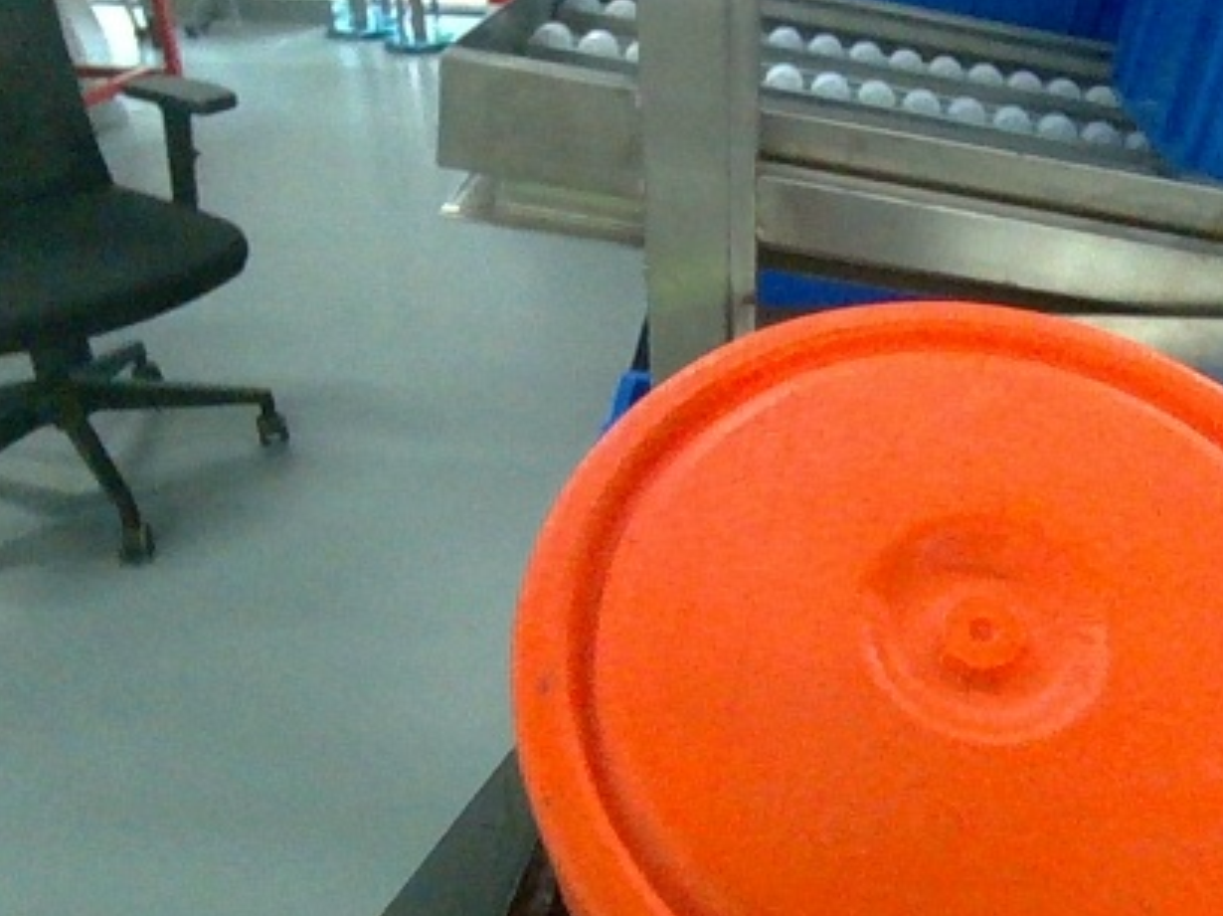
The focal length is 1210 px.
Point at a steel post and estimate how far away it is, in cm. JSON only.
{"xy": [693, 43], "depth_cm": 64.2}
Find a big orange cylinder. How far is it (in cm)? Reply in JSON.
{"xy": [979, 729], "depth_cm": 6.3}
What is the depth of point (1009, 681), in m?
0.064
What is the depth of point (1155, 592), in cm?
6.5
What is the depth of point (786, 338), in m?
0.071
